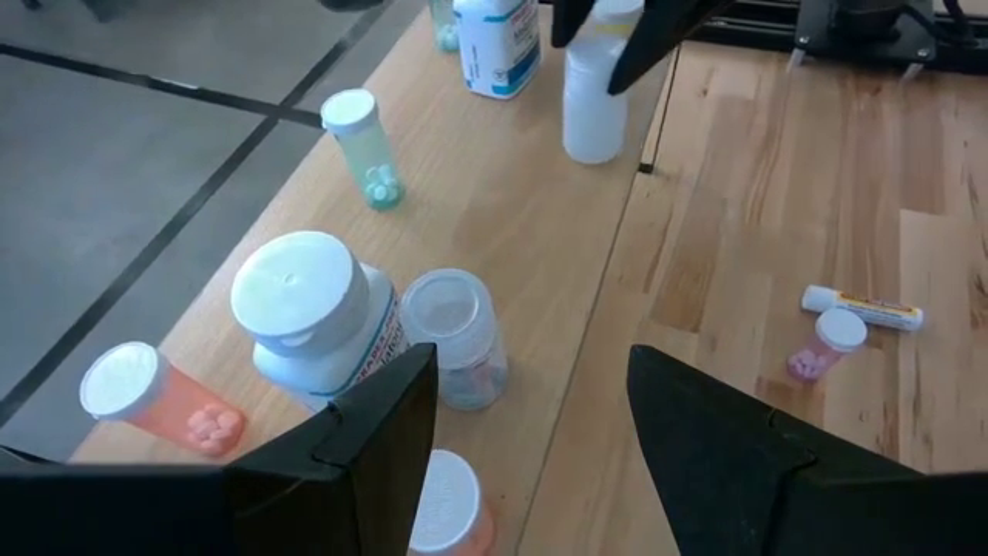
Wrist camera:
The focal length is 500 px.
[INFO] alignment offset from the tool axis to the orange bottle @ <147, 403>: left 13.0 cm, down 4.1 cm
[INFO] the wide white jar @ <317, 314> lateral side vs the fingertips: left
[INFO] the wide white jar @ <317, 314> along-axis offset from the fingertips: 4.0 cm
